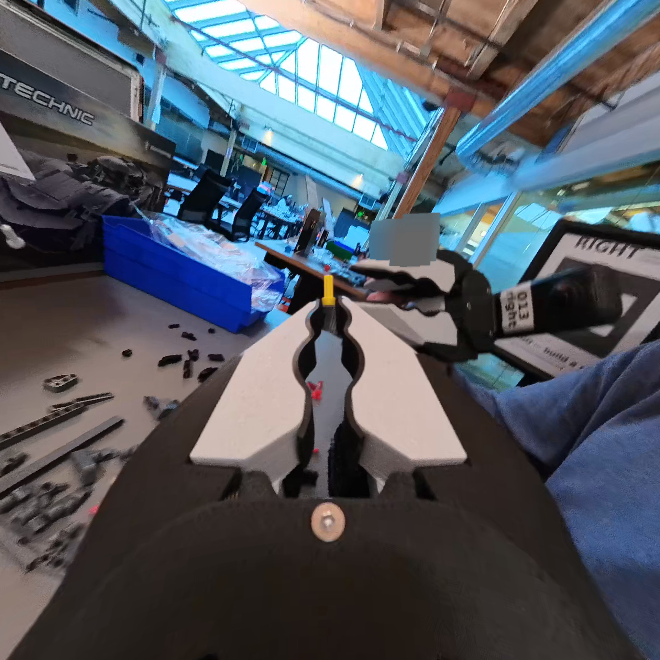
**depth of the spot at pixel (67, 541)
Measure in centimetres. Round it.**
17

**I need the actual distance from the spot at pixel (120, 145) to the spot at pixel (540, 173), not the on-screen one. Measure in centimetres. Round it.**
441

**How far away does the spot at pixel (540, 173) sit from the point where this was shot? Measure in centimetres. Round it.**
337

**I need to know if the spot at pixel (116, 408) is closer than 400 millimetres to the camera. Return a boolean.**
True

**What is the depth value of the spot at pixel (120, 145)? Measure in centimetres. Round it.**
47

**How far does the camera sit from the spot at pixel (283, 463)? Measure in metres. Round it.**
0.07

